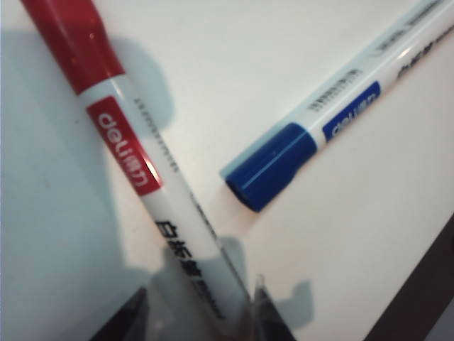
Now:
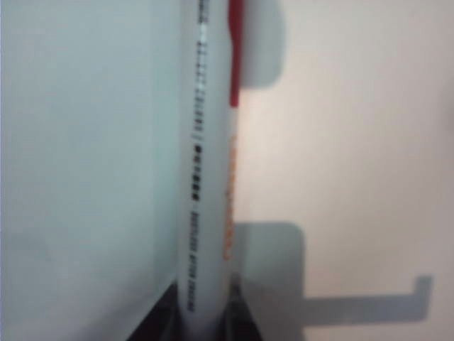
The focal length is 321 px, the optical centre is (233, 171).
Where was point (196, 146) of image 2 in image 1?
moved
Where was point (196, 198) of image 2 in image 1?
moved
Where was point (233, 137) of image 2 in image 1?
moved
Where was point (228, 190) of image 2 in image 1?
moved
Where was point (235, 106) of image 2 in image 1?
moved
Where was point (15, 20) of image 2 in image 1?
out of view
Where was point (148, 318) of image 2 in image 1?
on the gripper
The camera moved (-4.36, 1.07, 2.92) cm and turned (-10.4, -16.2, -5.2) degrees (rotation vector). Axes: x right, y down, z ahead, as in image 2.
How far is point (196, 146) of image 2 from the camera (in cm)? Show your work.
Match in image 1: it moved, so can't triangulate
Depth by eye ≈ 7.6 cm
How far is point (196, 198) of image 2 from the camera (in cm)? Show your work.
Match in image 1: it moved, so can't triangulate
Depth by eye ≈ 7.9 cm
